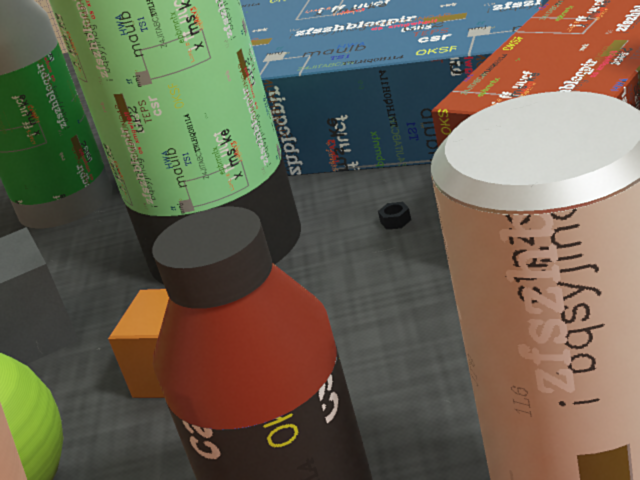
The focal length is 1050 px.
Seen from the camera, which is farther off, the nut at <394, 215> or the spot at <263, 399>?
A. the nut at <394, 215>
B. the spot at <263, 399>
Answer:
A
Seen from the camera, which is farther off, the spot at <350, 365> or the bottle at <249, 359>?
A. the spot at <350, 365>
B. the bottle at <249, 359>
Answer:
A
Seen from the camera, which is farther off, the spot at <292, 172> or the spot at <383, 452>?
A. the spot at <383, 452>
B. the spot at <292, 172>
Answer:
B
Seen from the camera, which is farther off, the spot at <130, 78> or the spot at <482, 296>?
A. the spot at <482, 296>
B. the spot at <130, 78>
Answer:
B
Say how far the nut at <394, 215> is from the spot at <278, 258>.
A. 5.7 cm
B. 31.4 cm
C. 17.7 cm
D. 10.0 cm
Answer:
A
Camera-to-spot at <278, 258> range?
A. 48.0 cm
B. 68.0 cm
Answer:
A
